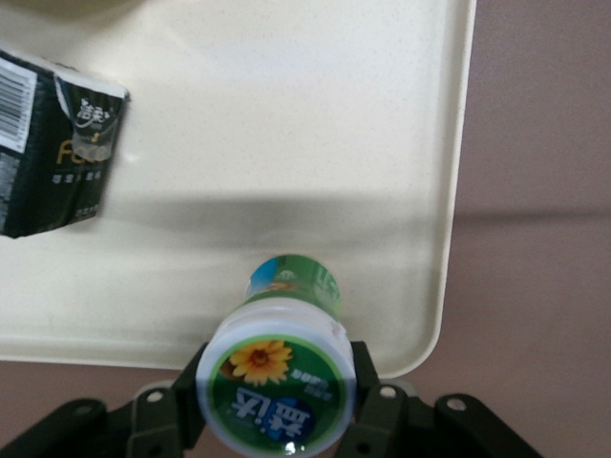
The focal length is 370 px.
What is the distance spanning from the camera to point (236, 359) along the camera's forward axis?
0.120 metres

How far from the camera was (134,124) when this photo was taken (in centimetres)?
19.2

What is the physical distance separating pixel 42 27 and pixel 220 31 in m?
0.090

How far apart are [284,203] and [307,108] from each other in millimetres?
50

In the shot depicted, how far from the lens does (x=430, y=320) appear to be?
8.05 inches

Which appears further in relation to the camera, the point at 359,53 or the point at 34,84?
the point at 359,53

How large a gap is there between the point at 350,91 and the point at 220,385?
0.473ft

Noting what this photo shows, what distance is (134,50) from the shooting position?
18.4 centimetres

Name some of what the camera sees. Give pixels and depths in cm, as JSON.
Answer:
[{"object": "cream tray", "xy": [287, 125], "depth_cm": 18.8}, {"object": "green gum", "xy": [278, 381], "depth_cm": 12.2}]

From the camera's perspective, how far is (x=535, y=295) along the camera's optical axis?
0.668ft

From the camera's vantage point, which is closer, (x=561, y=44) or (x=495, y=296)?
(x=561, y=44)

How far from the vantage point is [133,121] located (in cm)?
19.2

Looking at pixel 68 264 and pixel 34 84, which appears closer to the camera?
pixel 34 84

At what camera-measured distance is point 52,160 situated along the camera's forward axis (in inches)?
6.04

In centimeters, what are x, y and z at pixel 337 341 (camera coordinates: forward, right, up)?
(12.4, 0.9, -3.8)

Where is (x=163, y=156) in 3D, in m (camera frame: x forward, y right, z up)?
(0.195, -0.078, 0.039)

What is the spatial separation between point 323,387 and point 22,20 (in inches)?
8.85

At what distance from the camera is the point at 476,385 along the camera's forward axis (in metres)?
0.219
